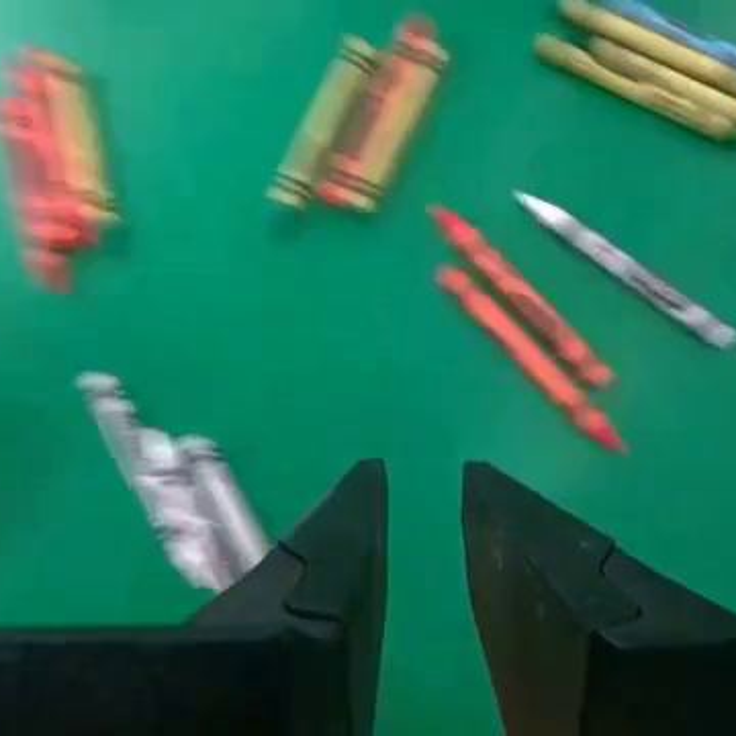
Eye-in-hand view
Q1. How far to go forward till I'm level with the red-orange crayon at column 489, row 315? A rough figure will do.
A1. Approx. 15 cm.

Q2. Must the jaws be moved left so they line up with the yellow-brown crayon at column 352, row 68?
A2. Yes.

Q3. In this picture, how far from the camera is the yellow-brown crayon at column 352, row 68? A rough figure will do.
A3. Approx. 27 cm.

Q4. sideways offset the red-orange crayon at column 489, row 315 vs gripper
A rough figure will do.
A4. Right: 4 cm.

